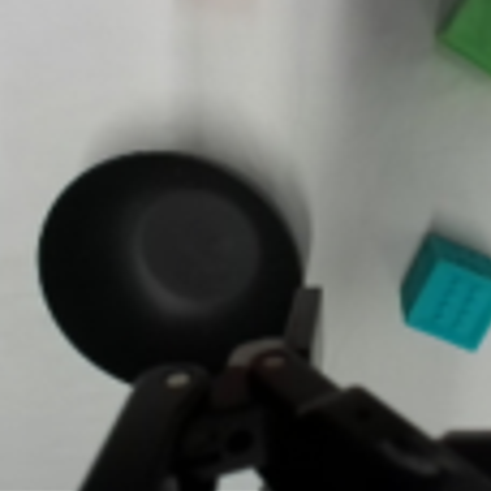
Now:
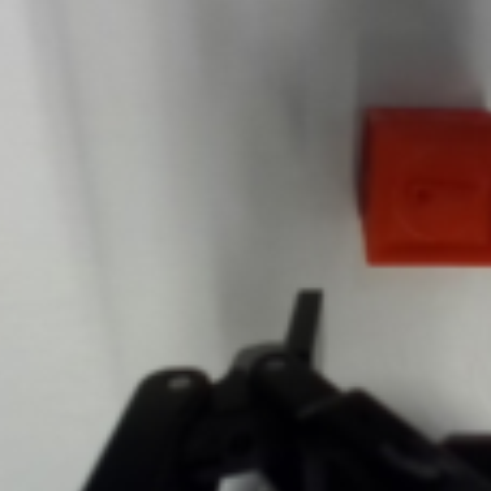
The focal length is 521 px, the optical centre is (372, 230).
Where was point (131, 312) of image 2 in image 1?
[12, 11]
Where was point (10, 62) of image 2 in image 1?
out of view
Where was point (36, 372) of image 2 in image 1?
out of view
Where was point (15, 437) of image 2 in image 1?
out of view
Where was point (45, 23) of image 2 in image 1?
out of view
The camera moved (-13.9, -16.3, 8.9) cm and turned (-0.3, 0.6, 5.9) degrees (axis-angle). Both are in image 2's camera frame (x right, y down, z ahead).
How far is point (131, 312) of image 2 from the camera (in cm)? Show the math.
Match in image 1: (12, 11)
Lens distortion: small
Corrected for the turn = (12, 11) rotated by (0.3, -0.6, -5.9) degrees = (-18, 45)
Shift in y = 45 - 312 = -267 px
Pixels from centre = 45 - 230 = -185 px
Depth = (focal length · move down - pixels from centre · move ahead) / shift = (521 · (-16.3) - (-185) · 8.9) / (-267) = (-8492.3 - (-1646.5)) / (-267) = -6845.8 / (-267) = 25.6 cm
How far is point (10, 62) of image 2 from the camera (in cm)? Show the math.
Match in image 1: out of view, so can't triangulate
Estimated depth ≈ 22.1 cm
